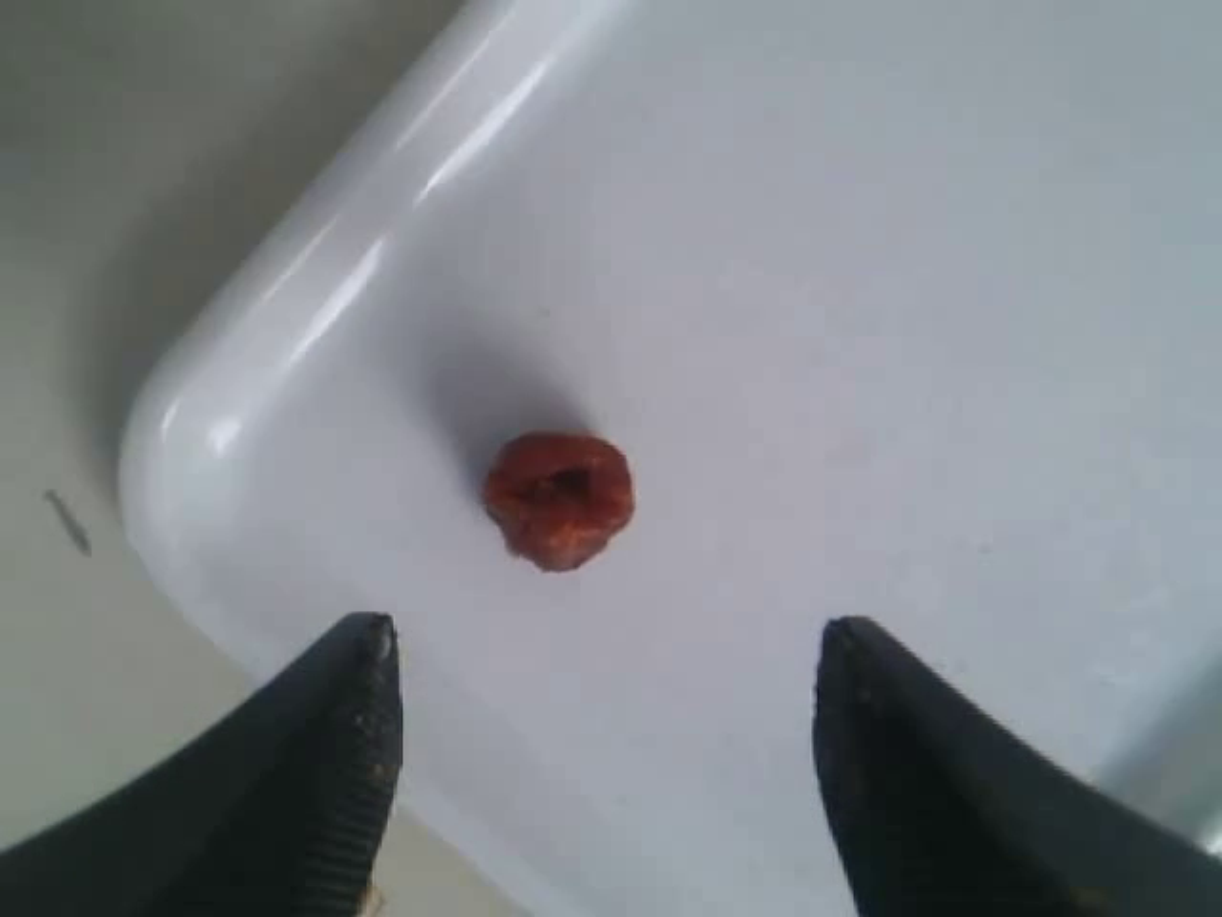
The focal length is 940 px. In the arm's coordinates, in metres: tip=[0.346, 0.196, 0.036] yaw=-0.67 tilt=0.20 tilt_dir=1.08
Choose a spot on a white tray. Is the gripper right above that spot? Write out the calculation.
White tray: at (344, 249)
Where the gripper would land: (611, 549)
Gap right in the picture ≈ -0.049 m
Gap up in the picture ≈ 0.053 m
Picture right, in the arm's axes = (cos(yaw), sin(yaw)) = (cos(-0.67), sin(-0.67)) = (0.784, -0.621)
Picture up, in the arm's axes = (-sin(yaw), cos(yaw)) = (0.621, 0.784)
Move = gap right × picture right + gap up × picture up = -0.049 × (0.784, -0.621) + 0.053 × (0.621, 0.784) = (-0.006, 0.072) m
Target = tip + move = (0.346, 0.196) + (-0.006, 0.072) = (0.340, 0.268) m
Distance to move = √((-0.006)² + 0.072²) = 0.072 m
Lined up (within 0.02 m)? 0.072 ≥ 0.02, so no
